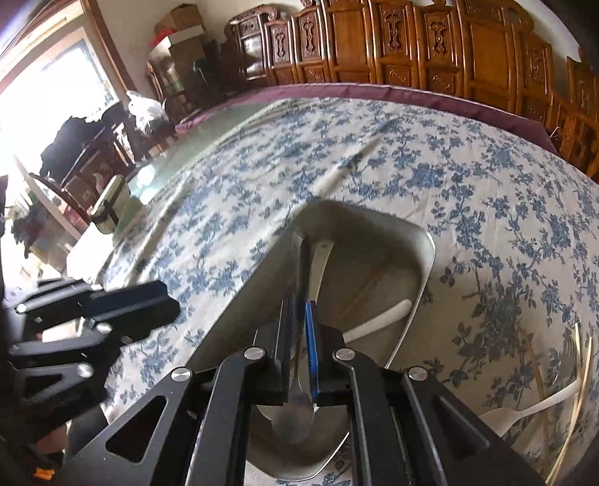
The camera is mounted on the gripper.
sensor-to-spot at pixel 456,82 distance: 69.0 centimetres
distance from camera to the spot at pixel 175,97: 124.3 centimetres
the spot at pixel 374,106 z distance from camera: 46.5 centimetres
